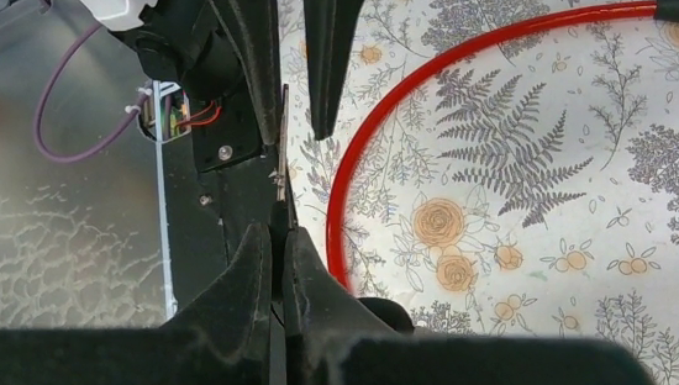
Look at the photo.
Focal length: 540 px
how far between the surface at (420,323) and the surface at (47,0)
Give it in meters.

0.653 meters

How far is the surface at (368,142) from me, looking through this camera? Give it in meters.

0.470 meters

depth from camera for the surface at (496,327)
Give it in meters.

0.391 meters

Let me know the depth of the surface at (549,202). Give it in meters.

0.408 meters

What distance separates the surface at (574,220) from the surface at (549,202)? Give it in meters.

0.020 meters

Let me know the depth of the surface at (529,96). Give it in meters.

0.439 meters

How far is the surface at (574,220) from where the picture was taken? Give it in meters.

0.399 meters

